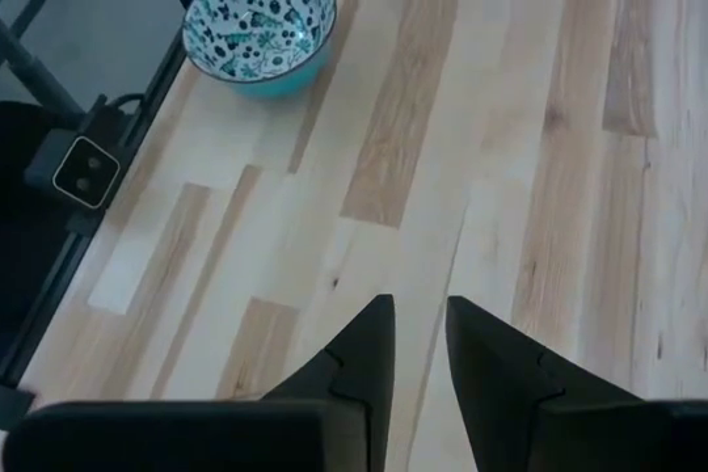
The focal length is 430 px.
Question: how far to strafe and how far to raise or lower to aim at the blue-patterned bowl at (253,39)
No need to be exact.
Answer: The move is 0.12 m to the left and 0.09 m up.

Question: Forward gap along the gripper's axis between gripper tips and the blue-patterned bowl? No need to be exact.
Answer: About 0.30 m.

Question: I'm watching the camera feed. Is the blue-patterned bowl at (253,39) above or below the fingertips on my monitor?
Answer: In the picture, the blue-patterned bowl at (253,39) is above the fingertips.

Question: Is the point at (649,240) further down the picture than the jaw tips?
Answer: No.

